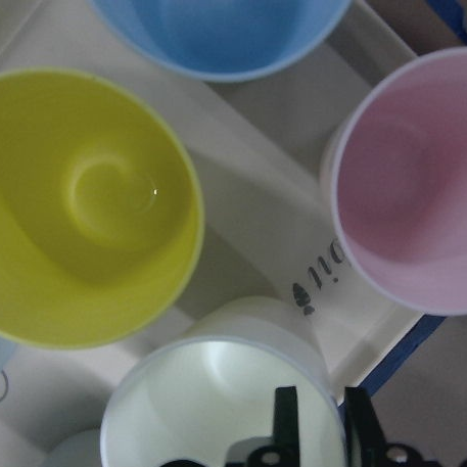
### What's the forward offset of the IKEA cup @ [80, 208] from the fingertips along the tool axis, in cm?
About 5.1 centimetres along the axis.

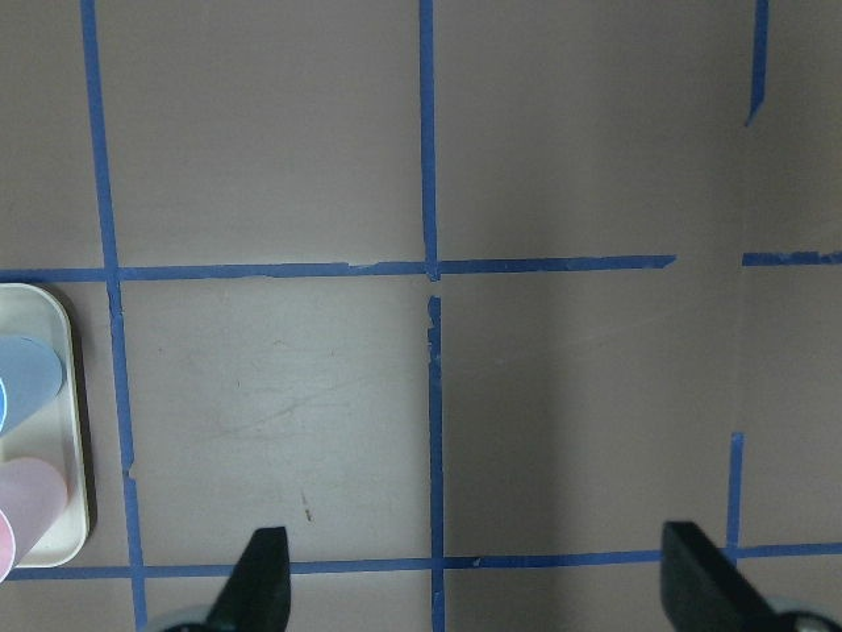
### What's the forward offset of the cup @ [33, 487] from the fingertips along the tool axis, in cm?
About 27.0 centimetres along the axis.

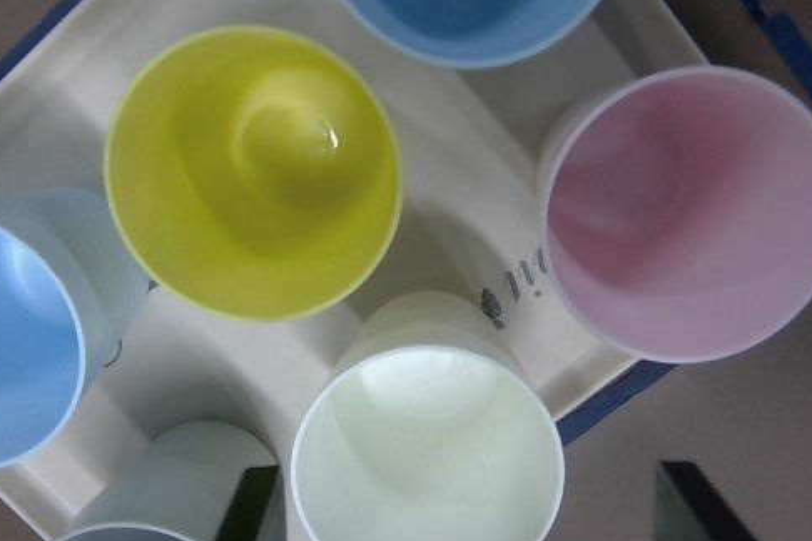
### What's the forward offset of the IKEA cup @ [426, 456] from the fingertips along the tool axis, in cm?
About 12.5 centimetres along the axis.

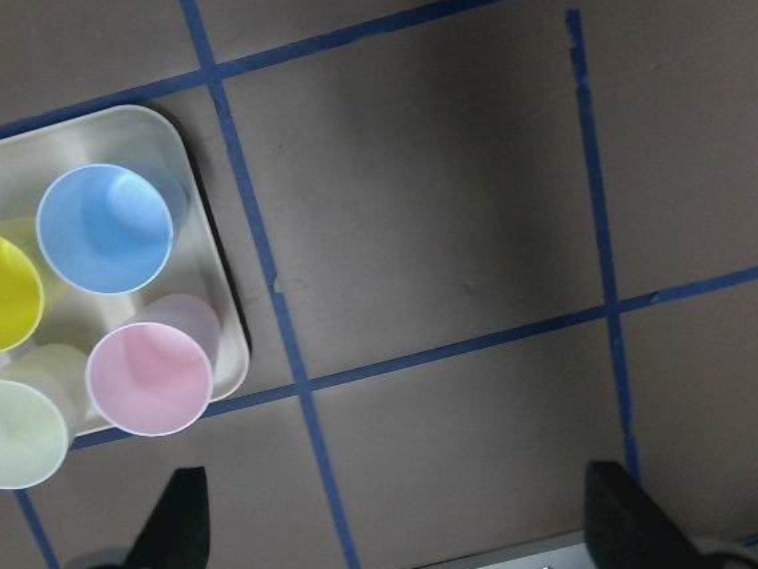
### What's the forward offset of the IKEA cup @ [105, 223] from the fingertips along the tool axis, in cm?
About 24.5 centimetres along the axis.

